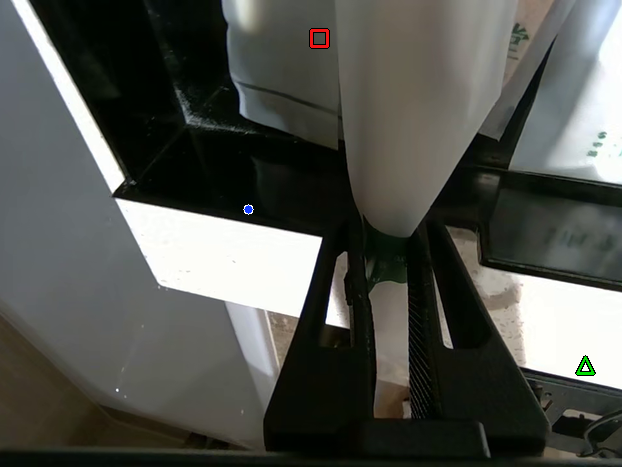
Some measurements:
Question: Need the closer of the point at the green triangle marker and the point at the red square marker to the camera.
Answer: the point at the red square marker

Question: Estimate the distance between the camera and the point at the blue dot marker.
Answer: about 15 centimeters

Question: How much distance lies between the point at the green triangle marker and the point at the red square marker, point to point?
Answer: about 22 centimeters

